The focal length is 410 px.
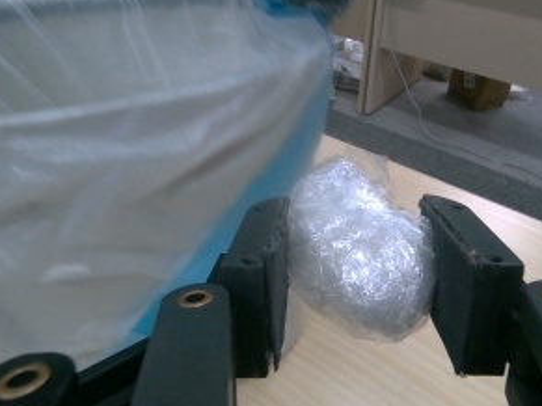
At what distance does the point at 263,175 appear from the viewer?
0.182 metres

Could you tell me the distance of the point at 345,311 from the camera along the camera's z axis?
0.088 m

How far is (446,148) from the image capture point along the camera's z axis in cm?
157.3

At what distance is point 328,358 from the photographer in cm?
32.1

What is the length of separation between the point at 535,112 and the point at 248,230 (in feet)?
6.968

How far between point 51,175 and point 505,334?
14.7cm

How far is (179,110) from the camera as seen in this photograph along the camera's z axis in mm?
148

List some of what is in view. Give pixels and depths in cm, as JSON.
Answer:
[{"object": "white bag", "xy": [92, 162], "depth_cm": 15.0}]

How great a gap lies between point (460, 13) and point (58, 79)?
1.423 meters

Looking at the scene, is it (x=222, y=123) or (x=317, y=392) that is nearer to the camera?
(x=222, y=123)

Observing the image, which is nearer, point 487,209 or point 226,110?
point 226,110

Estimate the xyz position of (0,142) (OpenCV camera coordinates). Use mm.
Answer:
(-86, -19, 140)

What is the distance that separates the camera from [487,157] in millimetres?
1518

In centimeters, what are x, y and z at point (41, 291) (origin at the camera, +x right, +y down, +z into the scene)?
(-9.5, 3.7, 18.1)

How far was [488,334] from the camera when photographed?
72 millimetres

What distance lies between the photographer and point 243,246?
0.081 m

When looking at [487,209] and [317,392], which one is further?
[487,209]

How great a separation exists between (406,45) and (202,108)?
1.584 metres
